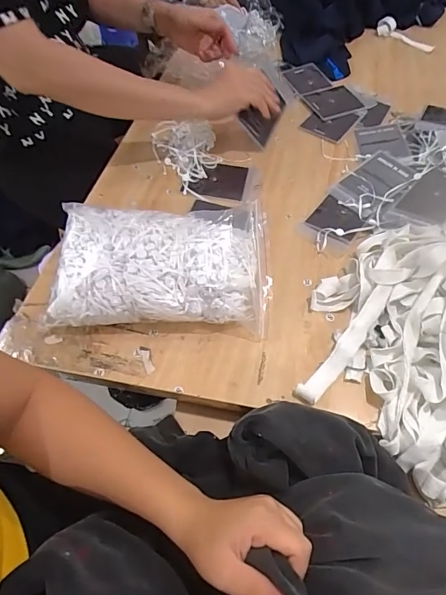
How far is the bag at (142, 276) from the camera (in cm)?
51.9
